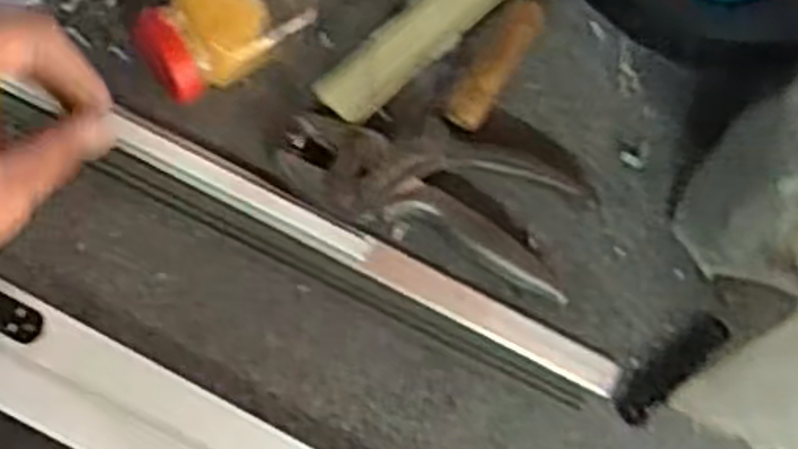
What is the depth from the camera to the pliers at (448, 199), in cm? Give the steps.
Edge pixels: (272, 157), (555, 268)
Actual size parallel to the image plane ≈ 16.7 cm
Size in the image = √((555 − 272)² + (268 − 157)²) = 304 px
Focal length ≈ 1010 px
Depth = focal length × actual size ÷ size in the image = 1010 × 16.7 ÷ 304 = 55.5 cm
